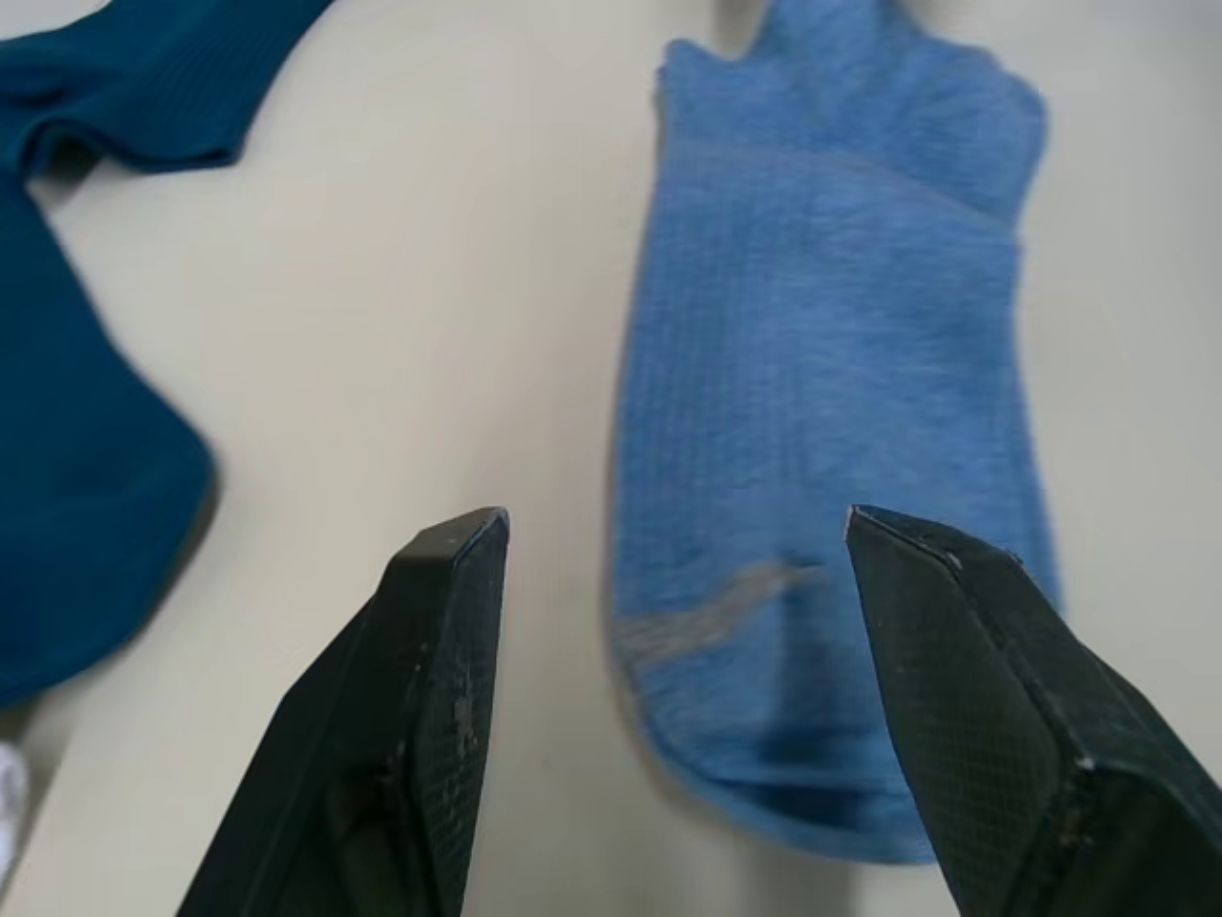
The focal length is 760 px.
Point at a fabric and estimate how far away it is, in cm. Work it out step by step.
Location: (821, 367)
Opposite edges: (620, 422), (1026, 435)
Span in the image = √((1026 - 620)² + (435 - 422)²) = 406 px
Real span ≈ 8.1 cm
Depth = focal length × real span / span in the image = 760 × 8.1 / 406 = 15.2 cm
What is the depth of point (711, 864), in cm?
11.3
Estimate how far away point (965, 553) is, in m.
0.075
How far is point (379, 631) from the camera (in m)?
0.067
